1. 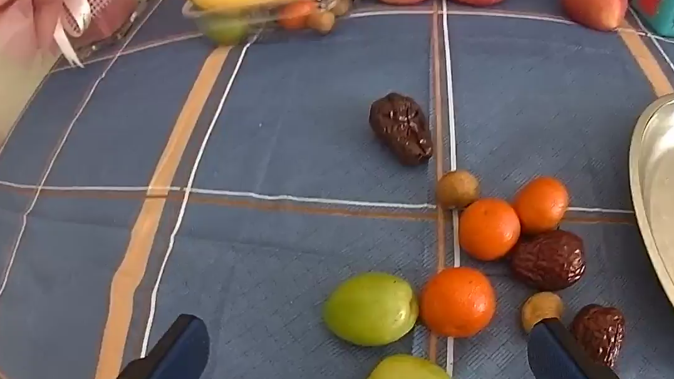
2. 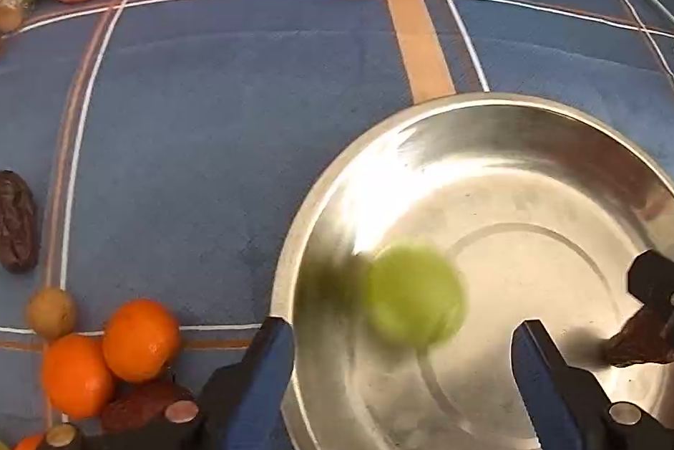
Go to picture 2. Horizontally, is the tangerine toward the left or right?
left
